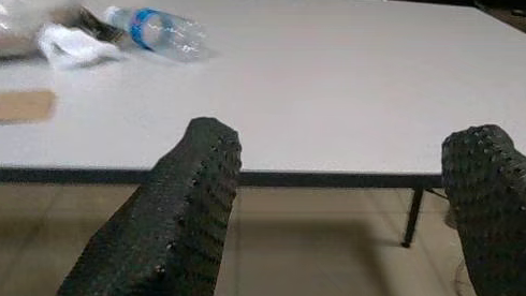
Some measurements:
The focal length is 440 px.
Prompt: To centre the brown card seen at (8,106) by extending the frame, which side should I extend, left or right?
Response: left

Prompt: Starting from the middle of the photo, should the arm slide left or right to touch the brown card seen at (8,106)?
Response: left

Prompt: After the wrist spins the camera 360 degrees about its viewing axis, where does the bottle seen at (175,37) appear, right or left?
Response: left

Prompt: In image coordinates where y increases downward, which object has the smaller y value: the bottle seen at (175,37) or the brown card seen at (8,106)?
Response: the bottle

